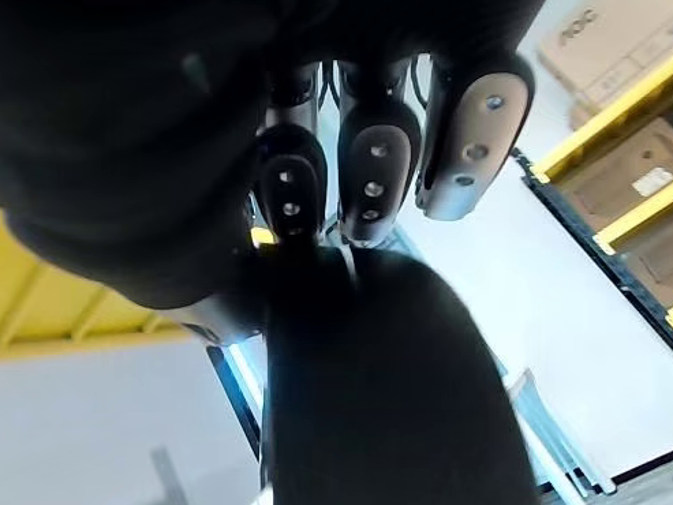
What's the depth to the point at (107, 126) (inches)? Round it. I'd estimate 2 in.
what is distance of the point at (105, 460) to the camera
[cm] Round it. The depth is 109 cm.
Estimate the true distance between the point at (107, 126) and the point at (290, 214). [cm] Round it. Close to 5 cm.
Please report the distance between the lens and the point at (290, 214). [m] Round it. I'd say 0.10 m.
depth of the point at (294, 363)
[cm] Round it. I'd say 6 cm.
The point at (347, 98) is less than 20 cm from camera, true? yes
